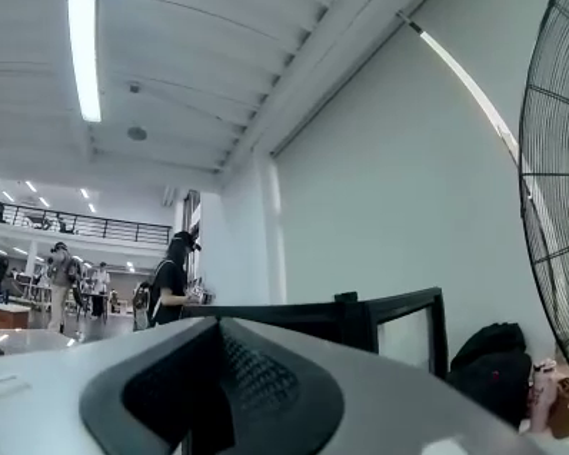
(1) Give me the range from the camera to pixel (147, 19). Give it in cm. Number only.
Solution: 94.4
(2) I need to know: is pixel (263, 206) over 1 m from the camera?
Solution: Yes
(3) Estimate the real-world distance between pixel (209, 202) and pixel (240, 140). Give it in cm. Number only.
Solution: 156.2
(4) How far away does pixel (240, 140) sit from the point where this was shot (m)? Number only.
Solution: 2.463
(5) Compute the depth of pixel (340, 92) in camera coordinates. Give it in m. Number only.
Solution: 1.606
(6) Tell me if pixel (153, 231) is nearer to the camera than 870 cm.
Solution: Yes
